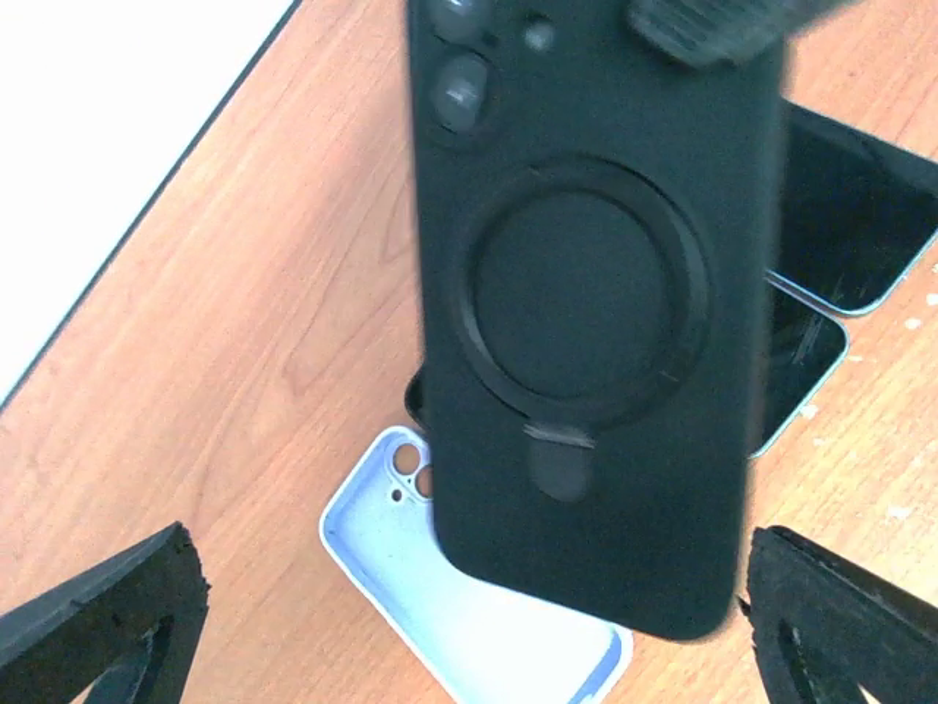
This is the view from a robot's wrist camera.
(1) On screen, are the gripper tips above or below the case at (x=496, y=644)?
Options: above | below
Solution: above
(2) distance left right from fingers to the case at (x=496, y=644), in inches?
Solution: right 0.5 in
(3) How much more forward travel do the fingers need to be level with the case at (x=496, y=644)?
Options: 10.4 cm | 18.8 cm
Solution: 10.4 cm
